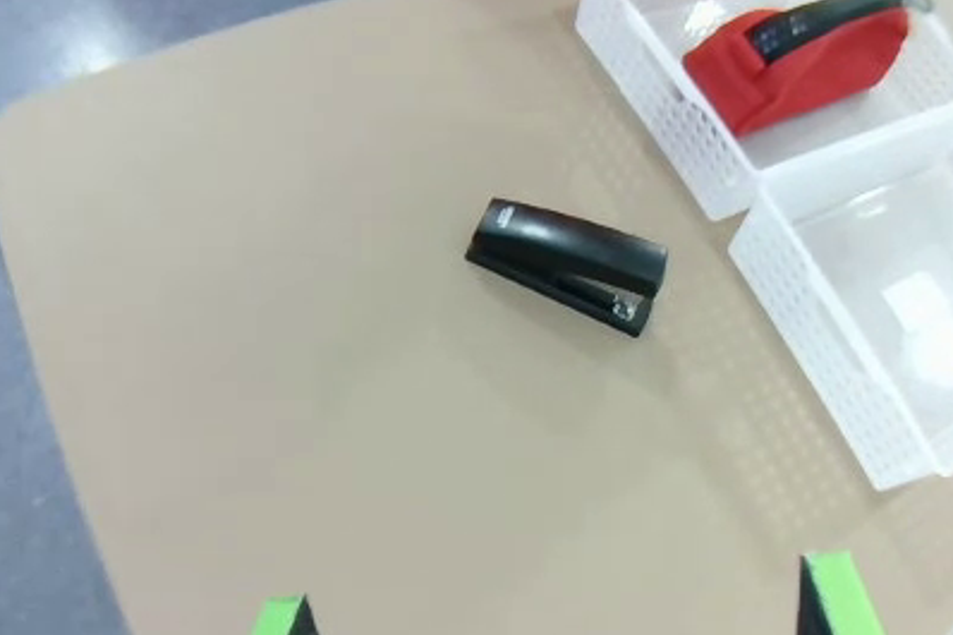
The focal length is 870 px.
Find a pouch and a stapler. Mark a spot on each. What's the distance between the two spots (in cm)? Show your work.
Pouch: pixel (796, 53), depth ≈ 54.1 cm
Stapler: pixel (566, 269), depth ≈ 50.3 cm
Gap across the image ≈ 22.8 cm
Depth gap = 54.1 - 50.3 = 3.8 cm
Total distance = √(gap across the image² + depth gap²) = √(22.8² + 3.8²) = 23.1 cm
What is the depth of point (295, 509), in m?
0.456
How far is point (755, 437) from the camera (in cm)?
52.3
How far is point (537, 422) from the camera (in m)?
0.502
